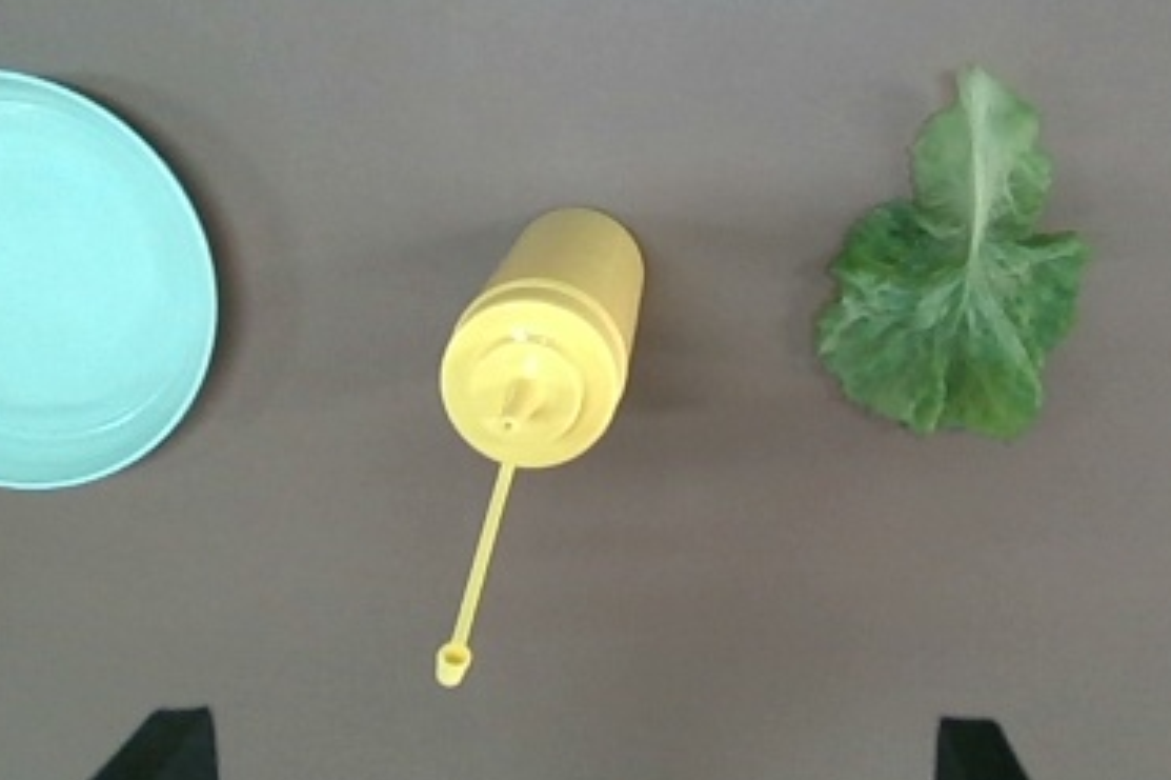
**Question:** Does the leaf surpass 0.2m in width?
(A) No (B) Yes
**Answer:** A

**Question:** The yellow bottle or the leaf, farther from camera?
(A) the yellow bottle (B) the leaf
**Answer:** B

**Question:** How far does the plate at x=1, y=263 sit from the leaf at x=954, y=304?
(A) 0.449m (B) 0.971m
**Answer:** A

